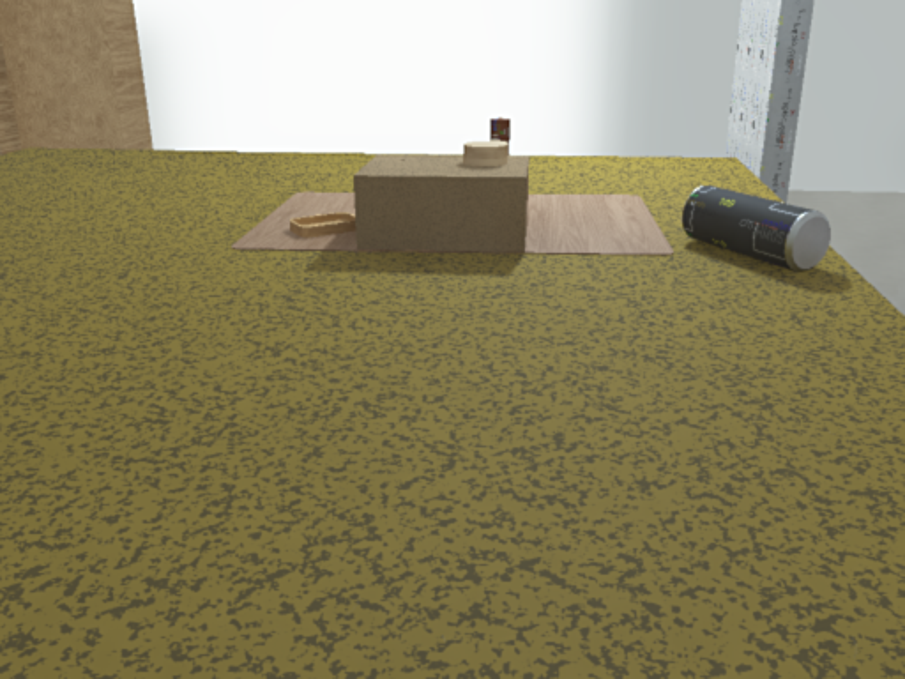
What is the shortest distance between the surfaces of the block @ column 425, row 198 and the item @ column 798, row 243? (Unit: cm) 14.8
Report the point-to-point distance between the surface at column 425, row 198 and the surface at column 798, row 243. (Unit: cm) 32.5
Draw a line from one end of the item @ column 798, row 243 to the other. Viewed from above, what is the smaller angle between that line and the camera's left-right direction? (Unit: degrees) 62
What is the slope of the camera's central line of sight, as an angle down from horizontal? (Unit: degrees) 21
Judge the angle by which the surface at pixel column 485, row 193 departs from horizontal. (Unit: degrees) 90
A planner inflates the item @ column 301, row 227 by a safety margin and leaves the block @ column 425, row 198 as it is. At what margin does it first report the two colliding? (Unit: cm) 1.1
